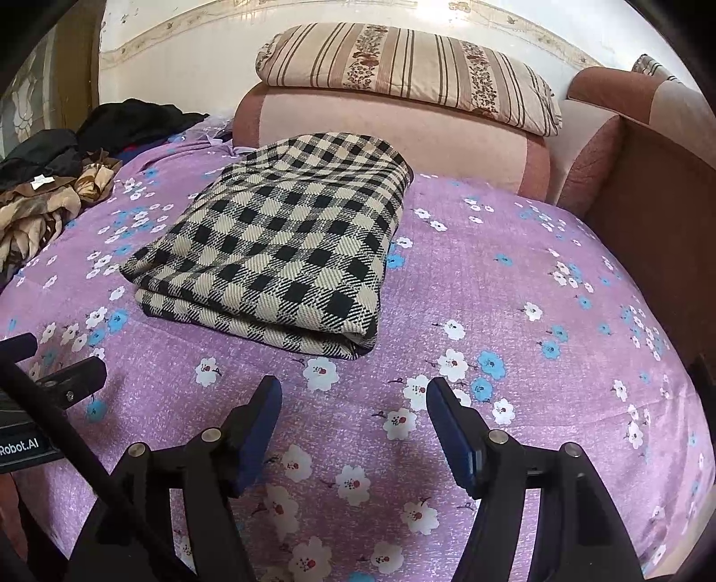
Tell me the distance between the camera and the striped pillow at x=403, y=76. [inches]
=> 16.5
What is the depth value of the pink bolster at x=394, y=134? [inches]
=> 19.9
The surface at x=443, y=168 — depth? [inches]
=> 20.9
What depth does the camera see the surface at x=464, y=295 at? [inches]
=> 9.4
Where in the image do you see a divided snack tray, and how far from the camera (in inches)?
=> no divided snack tray visible
